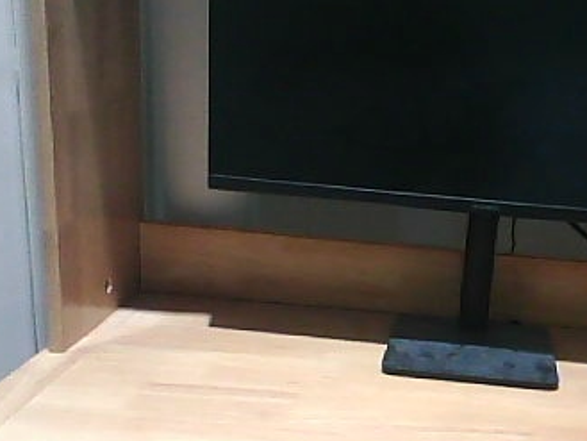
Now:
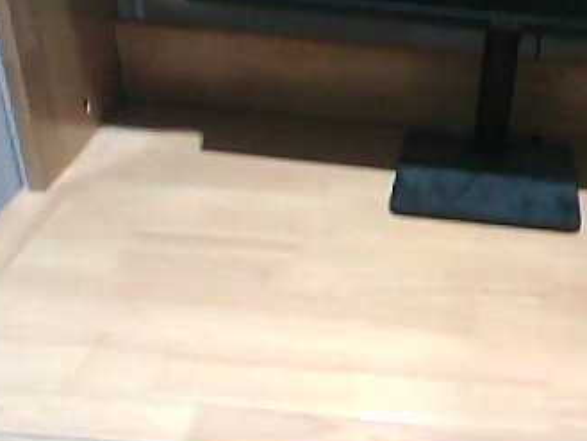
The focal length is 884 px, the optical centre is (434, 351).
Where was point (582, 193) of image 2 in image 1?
[559, 363]
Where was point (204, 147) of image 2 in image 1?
[212, 324]
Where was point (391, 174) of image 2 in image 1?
[383, 345]
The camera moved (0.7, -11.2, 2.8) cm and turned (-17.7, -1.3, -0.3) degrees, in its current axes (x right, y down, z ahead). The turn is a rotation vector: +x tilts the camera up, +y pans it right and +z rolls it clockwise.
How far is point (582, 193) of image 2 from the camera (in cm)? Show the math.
Same point in image 1: (559, 363)
Lens distortion: small
Corrected for the turn = (559, 363) rotated by (17.7, 1.3, 0.3) degrees = (586, 82)
Parallax in y = 82 - 193 = -111 px
Pixels from centre = 82 - 351 = -269 px
Depth = (focal length · move down - pixels from centre · move ahead) / parallax = (884 · (-11.2) - (-269) · 2.8) / (-111) = (-9900.8 - (-753.2)) / (-111) = -9147.6 / (-111) = 82.4 cm
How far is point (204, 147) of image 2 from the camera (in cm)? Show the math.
Same point in image 1: (212, 324)
Lens distortion: small
Corrected for the turn = (212, 324) rotated by (17.7, 1.3, 0.3) degrees = (222, 39)
Parallax in y = 39 - 147 = -108 px
Pixels from centre = 39 - 351 = -312 px
Depth = (focal length · move down - pixels from centre · move ahead) / parallax = (884 · (-11.2) - (-312) · 2.8) / (-108) = (-9900.8 - (-873.6)) / (-108) = -9027.2 / (-108) = 83.6 cm
